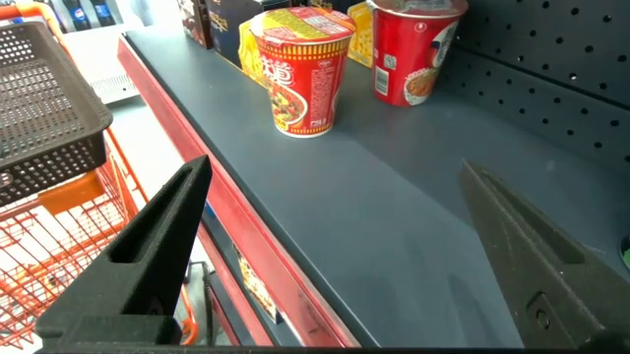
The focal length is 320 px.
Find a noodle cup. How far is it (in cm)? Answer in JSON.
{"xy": [302, 34], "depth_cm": 29.1}
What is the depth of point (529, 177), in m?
0.32
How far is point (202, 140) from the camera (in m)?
0.38
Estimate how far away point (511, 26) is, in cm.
34.8
